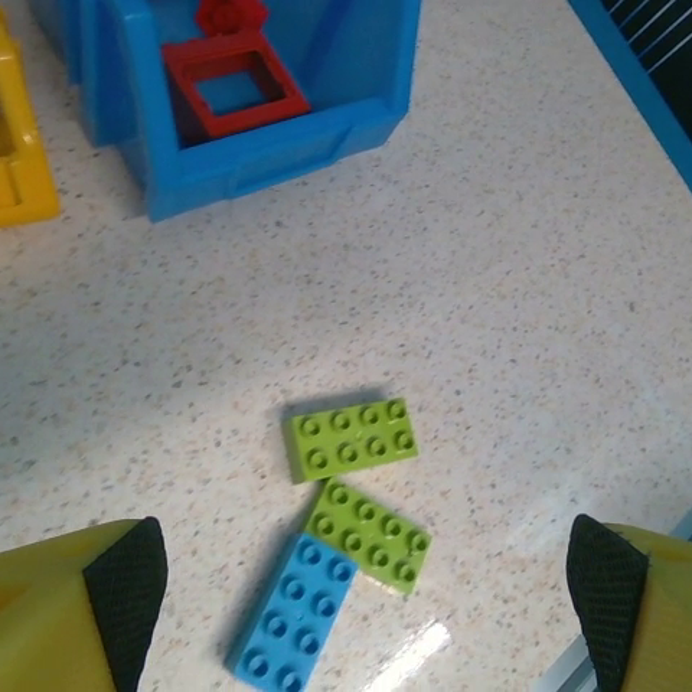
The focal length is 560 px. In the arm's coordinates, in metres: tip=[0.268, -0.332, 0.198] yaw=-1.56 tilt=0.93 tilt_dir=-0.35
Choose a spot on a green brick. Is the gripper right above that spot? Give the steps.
Green brick: at (342, 440)
Where the gripper would land: (193, 561)
Error right in the picture ≈ 0.062 m
Error up in the picture ≈ 0.056 m
Picture right, in the arm's axes = (cos(yaw), sin(yaw)) = (cos(-1.56), sin(-1.56)) = (0.011, -1.000)
Picture up, in the arm's axes = (-sin(yaw), cos(yaw)) = (1.000, 0.011)
Move = error right × picture right + error up × picture up = 0.062 × (0.011, -1.000) + 0.056 × (1.000, 0.011) = (0.057, -0.061) m
Goal = tip + move = (0.268, -0.332) + (0.057, -0.061) = (0.325, -0.393) m
Distance to move = √(0.057² + (-0.061)²) = 0.083 m
Lined up (within 0.02 m)? 0.083 ≥ 0.02, so no
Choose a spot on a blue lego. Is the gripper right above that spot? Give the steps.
Blue lego: at (276, 652)
Where the gripper would land: (193, 561)
Error right in the picture ≈ 0.036 m
Error up in the picture ≈ -0.036 m
Picture right, in the arm's axes = (cos(yaw), sin(yaw)) = (cos(-1.56), sin(-1.56)) = (0.011, -1.000)
Picture up, in the arm's axes = (-sin(yaw), cos(yaw)) = (1.000, 0.011)
Move = error right × picture right + error up × picture up = 0.036 × (0.011, -1.000) + (-0.036) × (1.000, 0.011) = (-0.036, -0.036) m
Goal = tip + move = (0.268, -0.332) + (-0.036, -0.036) = (0.232, -0.368) m
Distance to move = √((-0.036)² + (-0.036)²) = 0.051 m
Lined up (within 0.02 m)? 0.051 ≥ 0.02, so no
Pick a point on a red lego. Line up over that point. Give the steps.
Red lego: at (195, 61)
Where the gripper would land: (193, 561)
Error right in the picture ≈ -0.033 m
Error up in the picture ≈ 0.249 m
Picture right, in the arm's axes = (cos(yaw), sin(yaw)) = (cos(-1.56), sin(-1.56)) = (0.011, -1.000)
Picture up, in the arm's axes = (-sin(yaw), cos(yaw)) = (1.000, 0.011)
Move = error right × picture right + error up × picture up = -0.033 × (0.011, -1.000) + 0.249 × (1.000, 0.011) = (0.249, 0.036) m
Goal = tip + move = (0.268, -0.332) + (0.249, 0.036) = (0.517, -0.296) m
Distance to move = √(0.249² + 0.036²) = 0.252 m
Lined up already (within 0.02 m)? 0.252 ≥ 0.02, so no
